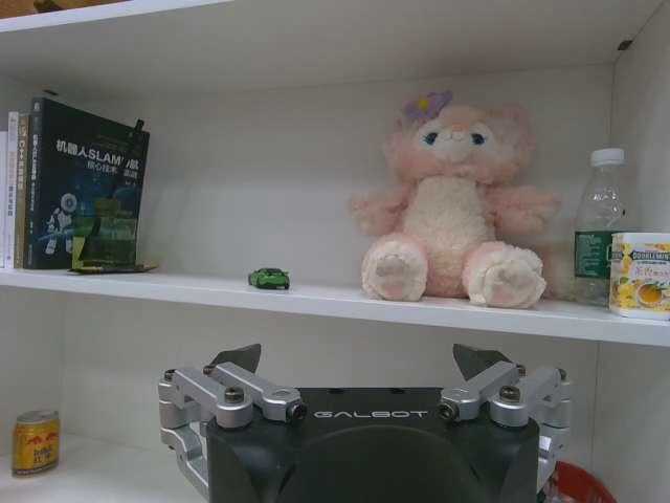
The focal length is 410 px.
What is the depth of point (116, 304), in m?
0.785
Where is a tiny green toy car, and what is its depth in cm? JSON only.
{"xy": [270, 279], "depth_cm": 48.3}
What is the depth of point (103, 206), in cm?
64.5
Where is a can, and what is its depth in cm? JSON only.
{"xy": [34, 468], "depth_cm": 66.3}
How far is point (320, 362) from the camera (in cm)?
67.2
